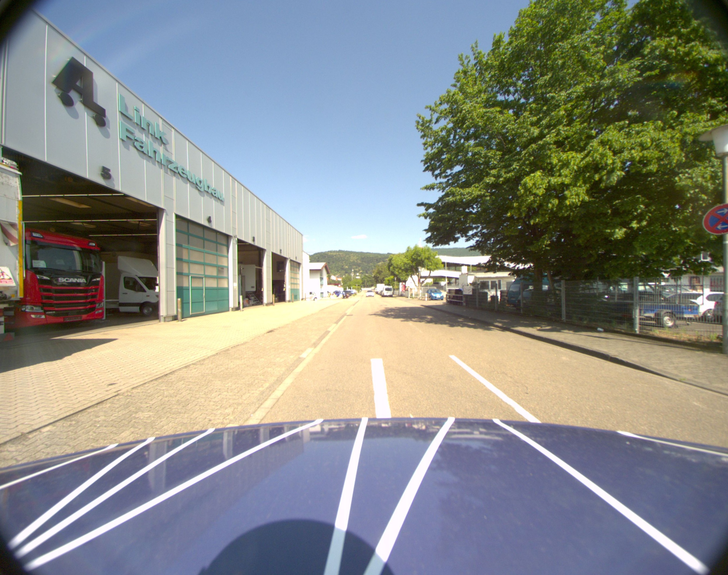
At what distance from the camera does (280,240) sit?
24719 mm

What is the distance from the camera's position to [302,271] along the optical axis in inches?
1280

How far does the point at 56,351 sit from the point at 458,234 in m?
15.7

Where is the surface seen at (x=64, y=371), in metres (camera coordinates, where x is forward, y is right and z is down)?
(4.99, -5.88, 1.57)

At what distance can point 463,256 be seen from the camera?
174 ft

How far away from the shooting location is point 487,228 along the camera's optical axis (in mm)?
13442

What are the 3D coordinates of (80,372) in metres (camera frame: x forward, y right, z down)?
(4.94, -5.51, 1.58)

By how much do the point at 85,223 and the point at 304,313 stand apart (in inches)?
856

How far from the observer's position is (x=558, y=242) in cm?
1054

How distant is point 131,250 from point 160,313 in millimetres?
28443

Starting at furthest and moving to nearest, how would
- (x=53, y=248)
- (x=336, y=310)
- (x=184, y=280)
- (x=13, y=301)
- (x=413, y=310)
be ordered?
(x=336, y=310) > (x=413, y=310) > (x=184, y=280) > (x=53, y=248) > (x=13, y=301)

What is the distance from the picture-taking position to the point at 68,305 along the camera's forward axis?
8.71 meters

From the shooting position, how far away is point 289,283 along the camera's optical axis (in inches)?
1079

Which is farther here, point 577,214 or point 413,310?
point 413,310

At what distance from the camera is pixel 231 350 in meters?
6.84

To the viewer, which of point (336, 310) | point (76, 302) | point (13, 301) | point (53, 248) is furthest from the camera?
point (336, 310)

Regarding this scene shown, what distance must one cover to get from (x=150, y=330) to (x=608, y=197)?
1628 centimetres

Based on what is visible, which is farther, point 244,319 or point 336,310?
point 336,310

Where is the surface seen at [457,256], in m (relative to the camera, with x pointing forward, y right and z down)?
(53.34, 19.18, -7.05)

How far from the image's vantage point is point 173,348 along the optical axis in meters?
6.91

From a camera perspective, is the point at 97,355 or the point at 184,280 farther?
the point at 184,280

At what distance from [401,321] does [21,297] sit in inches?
420

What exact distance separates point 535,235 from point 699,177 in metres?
4.55
